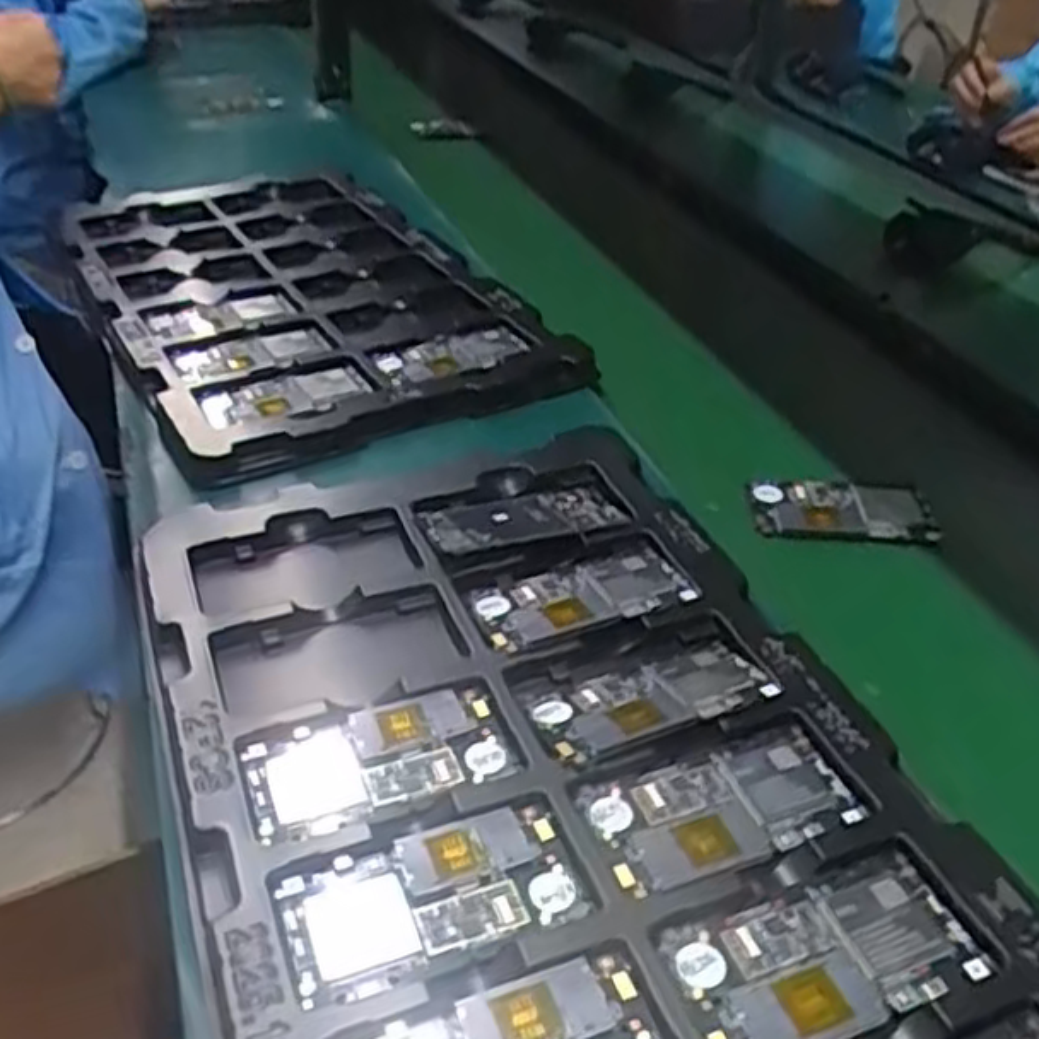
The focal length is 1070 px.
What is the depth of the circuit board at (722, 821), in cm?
50.3
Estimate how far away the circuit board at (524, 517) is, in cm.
67.6
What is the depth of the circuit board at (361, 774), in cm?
52.1
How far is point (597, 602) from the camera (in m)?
0.62
